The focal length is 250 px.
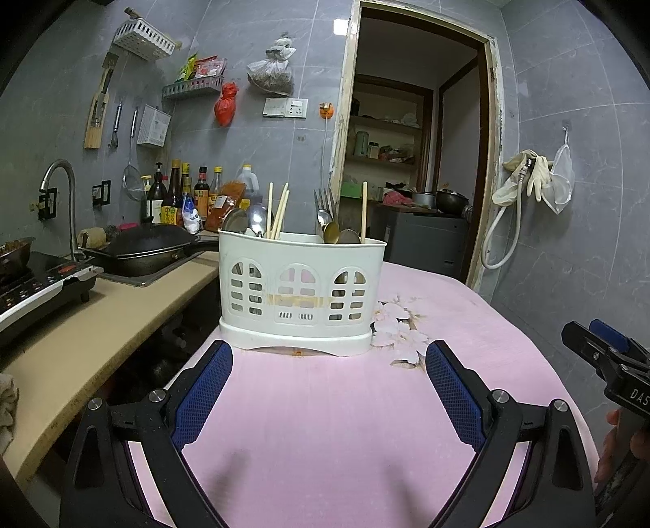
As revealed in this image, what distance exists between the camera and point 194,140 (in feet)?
2.749

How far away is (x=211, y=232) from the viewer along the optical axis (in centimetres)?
81.5

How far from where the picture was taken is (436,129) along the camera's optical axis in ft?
5.795

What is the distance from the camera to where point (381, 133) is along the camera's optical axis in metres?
1.996

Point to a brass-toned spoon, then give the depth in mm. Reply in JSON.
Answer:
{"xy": [330, 232], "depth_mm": 278}

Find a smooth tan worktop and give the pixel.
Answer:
(89, 325)

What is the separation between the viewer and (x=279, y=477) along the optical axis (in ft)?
0.405

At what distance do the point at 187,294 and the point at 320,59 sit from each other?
100.2cm

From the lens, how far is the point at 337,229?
284mm

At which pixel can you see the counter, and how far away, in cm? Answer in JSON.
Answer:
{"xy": [325, 406], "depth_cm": 19.6}

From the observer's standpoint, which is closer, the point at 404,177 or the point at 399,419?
the point at 399,419

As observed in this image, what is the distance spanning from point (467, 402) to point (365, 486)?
117 millimetres

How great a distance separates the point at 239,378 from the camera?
215mm

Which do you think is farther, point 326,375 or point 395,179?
point 395,179

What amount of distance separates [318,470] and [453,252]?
147.7 centimetres

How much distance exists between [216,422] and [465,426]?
0.582 ft

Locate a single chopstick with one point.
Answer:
(365, 211)

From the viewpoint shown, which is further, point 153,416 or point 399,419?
point 399,419

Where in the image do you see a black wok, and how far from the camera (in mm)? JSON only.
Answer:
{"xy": [146, 252], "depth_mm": 447}

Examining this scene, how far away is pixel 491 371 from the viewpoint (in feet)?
0.820

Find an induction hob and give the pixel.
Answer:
(37, 288)

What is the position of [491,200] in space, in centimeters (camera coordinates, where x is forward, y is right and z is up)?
(90.0, 73.2, 32.5)

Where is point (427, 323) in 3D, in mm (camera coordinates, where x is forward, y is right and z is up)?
(371, 161, -78)
